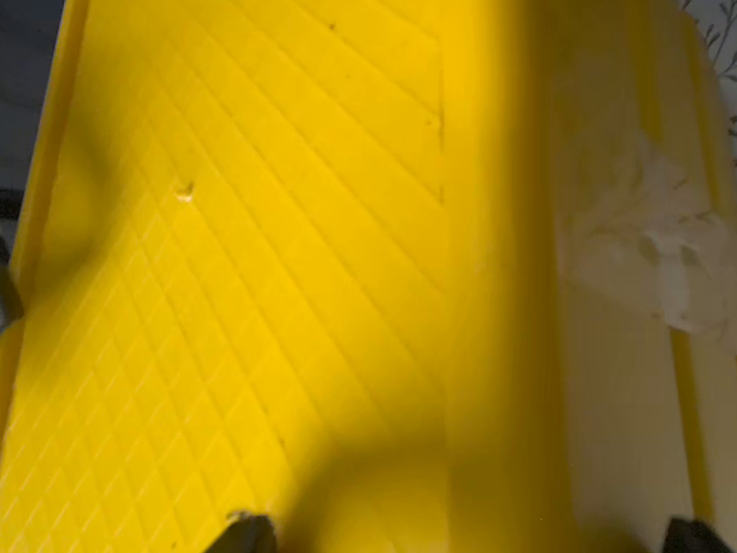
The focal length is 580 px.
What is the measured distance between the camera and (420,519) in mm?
86

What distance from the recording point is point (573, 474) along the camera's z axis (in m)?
0.071

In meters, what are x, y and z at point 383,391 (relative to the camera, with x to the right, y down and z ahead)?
(0.003, 0.017, 0.094)

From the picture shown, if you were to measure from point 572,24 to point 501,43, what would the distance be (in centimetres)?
1.9

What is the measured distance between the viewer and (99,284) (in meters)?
0.167

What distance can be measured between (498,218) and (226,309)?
69 mm

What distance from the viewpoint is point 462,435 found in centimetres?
7.4

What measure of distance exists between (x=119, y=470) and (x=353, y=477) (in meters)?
0.071

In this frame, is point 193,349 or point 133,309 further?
point 133,309

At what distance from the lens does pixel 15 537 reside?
173 mm

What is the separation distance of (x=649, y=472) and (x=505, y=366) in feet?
0.125

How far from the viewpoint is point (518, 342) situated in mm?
73

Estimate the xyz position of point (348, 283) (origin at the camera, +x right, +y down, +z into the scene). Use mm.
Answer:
(-3, 1, 102)

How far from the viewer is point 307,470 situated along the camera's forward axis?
103 mm

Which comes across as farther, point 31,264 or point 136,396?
point 31,264

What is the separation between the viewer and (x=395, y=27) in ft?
0.336

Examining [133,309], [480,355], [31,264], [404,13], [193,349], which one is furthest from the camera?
[31,264]

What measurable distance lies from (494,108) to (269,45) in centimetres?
7.0

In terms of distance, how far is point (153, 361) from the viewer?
0.143 m

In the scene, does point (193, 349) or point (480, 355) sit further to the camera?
point (193, 349)

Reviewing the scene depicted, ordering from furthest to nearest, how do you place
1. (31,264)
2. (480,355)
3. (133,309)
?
(31,264) → (133,309) → (480,355)

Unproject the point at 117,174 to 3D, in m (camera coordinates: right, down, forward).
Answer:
(-0.067, -0.027, 0.172)
